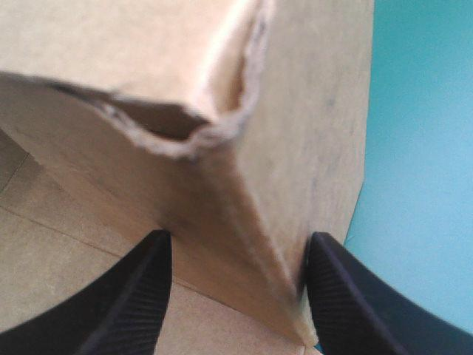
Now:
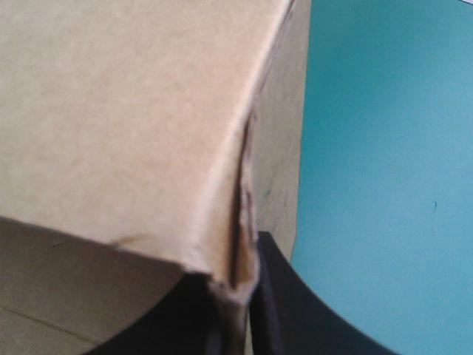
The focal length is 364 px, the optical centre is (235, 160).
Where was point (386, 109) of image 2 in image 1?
[447, 26]
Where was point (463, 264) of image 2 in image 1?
out of view
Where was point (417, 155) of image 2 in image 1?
out of view
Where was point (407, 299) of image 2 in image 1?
[467, 222]
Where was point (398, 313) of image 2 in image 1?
[457, 237]
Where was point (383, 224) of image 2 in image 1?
[442, 148]
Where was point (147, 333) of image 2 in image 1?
on the gripper
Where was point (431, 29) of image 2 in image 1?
out of view
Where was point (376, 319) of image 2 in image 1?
[432, 242]
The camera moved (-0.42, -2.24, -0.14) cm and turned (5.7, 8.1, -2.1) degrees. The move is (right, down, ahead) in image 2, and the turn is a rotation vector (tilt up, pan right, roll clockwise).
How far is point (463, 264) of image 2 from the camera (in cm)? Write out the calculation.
Same point in image 1: out of view, so can't triangulate
Depth by eye ≈ 22.2 cm
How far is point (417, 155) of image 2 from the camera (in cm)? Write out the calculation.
Same point in image 1: out of view, so can't triangulate
Depth by eye ≈ 26.4 cm
